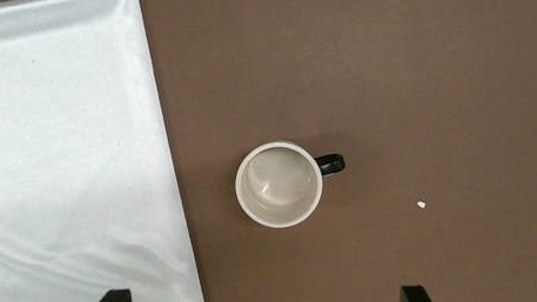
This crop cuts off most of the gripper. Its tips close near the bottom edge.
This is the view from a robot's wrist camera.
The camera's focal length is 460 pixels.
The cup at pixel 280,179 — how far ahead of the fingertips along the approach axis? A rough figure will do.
42 centimeters.
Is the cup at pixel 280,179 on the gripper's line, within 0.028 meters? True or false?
False.
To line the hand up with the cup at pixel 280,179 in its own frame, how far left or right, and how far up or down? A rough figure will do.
1 centimeter left, then 5 centimeters down.
